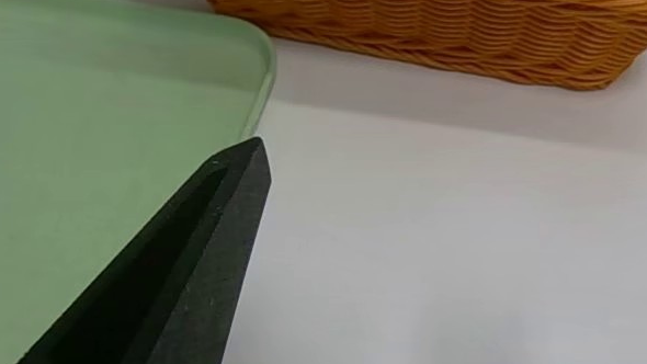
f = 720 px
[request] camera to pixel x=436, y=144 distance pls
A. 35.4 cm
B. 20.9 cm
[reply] A.
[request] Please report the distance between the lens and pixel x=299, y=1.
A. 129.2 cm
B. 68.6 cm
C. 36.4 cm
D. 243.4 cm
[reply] C.
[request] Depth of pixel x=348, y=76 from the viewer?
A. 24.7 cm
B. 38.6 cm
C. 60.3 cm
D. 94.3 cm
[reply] B.
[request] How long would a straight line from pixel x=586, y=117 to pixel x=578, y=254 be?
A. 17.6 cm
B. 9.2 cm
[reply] B.
